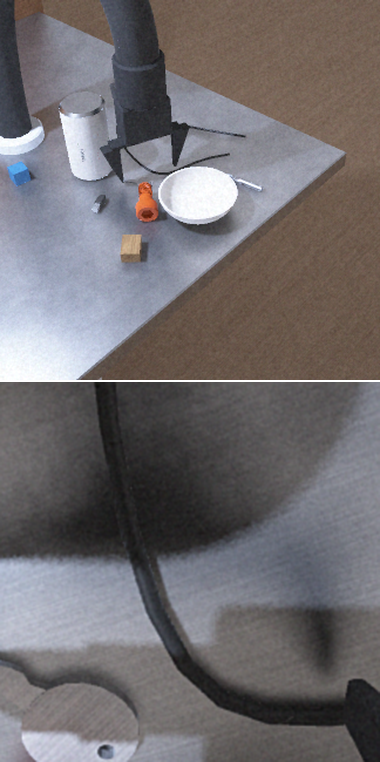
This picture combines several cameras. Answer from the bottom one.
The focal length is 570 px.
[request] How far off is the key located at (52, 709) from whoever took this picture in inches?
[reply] 4.7 inches.
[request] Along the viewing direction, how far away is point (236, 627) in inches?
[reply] 4.6 inches.
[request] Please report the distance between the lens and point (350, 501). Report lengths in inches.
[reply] 4.3 inches.
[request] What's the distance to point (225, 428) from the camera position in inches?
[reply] 4.0 inches.
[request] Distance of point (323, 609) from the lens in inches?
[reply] 4.6 inches.
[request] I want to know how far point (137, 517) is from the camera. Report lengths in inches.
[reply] 4.2 inches.
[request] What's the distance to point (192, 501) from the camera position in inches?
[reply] 4.2 inches.
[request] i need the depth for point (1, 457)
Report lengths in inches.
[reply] 3.9 inches.
